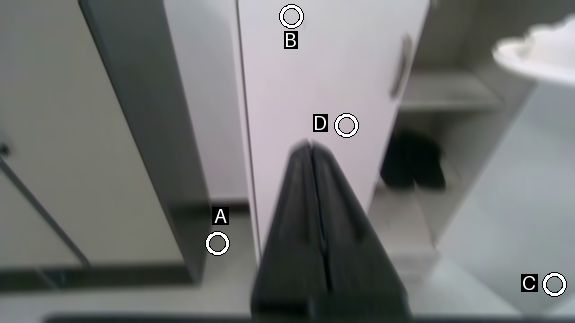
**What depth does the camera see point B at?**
0.406 m.

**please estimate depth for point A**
1.081 m.

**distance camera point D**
0.541 m.

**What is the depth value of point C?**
0.646 m.

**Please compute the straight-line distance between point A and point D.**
0.738 m.

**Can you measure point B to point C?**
0.791 m.

